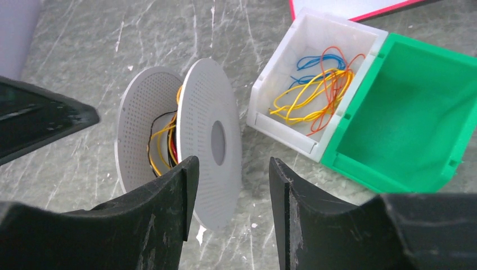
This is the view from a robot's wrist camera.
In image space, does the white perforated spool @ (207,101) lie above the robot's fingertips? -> Yes.
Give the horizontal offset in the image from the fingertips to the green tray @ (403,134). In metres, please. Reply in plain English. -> Relative to the jaws, the side-to-side position of the green tray @ (403,134) is 0.228 m right.
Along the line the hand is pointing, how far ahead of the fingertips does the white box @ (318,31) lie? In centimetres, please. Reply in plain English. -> The forward distance from the fingertips along the tool axis to the white box @ (318,31) is 26.5 cm.
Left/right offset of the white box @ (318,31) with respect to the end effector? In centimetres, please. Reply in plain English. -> The horizontal offset in the image from the tool tip to the white box @ (318,31) is 11.6 cm right.
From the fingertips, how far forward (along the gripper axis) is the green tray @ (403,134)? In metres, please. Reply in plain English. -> The fingertips would come level with the green tray @ (403,134) after a forward move of 0.135 m.
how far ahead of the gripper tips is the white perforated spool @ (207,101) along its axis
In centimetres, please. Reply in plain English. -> Only counting the approach direction, the white perforated spool @ (207,101) is forward of the fingertip plane by 11.0 cm.
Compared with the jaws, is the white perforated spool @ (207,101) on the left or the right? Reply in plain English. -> In the photo, the white perforated spool @ (207,101) is found to the left of the gripper.
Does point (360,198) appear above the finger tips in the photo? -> No.
